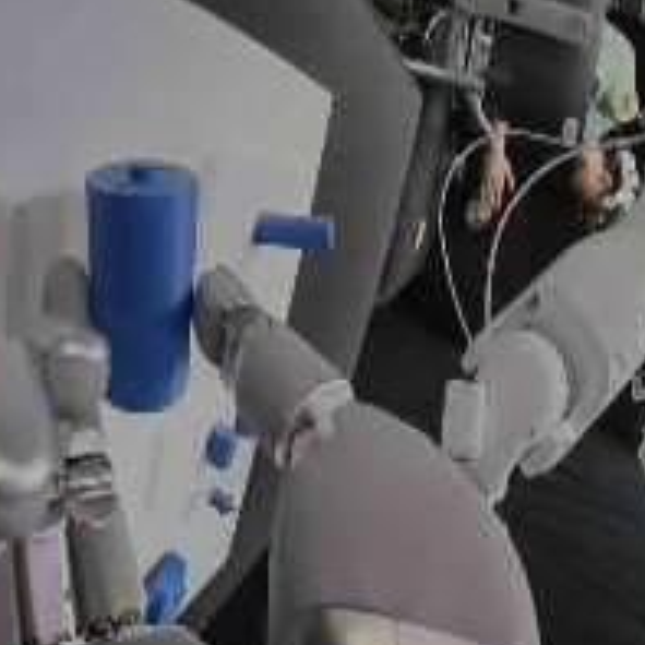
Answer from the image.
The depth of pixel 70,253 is 13.6 cm.
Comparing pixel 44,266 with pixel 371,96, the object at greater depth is pixel 371,96.
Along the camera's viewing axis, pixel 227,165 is 21.7 cm out.
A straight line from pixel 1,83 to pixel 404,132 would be 59.3 cm long.
